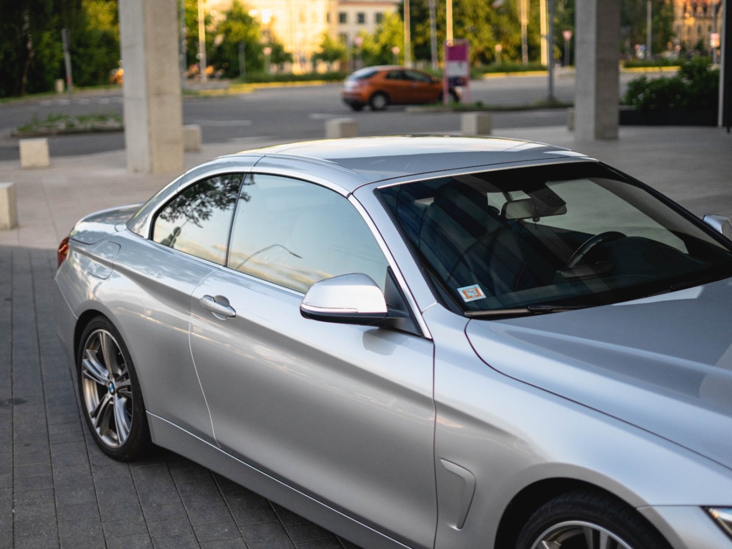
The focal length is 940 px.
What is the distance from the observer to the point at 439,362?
114 inches

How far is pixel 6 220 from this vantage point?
11.6 metres

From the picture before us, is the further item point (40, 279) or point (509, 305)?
point (40, 279)

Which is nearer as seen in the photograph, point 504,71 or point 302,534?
point 302,534

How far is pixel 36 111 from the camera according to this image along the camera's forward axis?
1543 inches

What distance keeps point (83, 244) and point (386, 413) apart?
2.64 metres

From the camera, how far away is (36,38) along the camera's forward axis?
53326 millimetres

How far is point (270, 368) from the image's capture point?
11.3 feet

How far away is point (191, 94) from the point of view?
50.5m

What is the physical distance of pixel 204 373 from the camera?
12.5 ft

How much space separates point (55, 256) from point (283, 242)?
684cm

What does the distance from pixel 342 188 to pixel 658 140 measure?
1766 centimetres

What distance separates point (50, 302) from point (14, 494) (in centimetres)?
387

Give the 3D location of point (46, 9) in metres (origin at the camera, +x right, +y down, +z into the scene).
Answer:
(-9.33, -7.75, 27.32)

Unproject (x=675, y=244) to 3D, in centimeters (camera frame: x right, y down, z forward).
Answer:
(125, -12, 380)

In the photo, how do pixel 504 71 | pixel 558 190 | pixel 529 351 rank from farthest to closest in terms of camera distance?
pixel 504 71
pixel 558 190
pixel 529 351

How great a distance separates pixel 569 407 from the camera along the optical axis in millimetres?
2544

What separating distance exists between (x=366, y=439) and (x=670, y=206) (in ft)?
6.26

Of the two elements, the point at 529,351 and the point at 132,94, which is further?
the point at 132,94

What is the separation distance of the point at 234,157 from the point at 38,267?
576cm

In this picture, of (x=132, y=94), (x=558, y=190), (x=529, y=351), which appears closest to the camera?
(x=529, y=351)

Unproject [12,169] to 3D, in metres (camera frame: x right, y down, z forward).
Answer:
(-7.04, -2.08, 18.65)

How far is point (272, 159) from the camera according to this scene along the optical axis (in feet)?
13.4
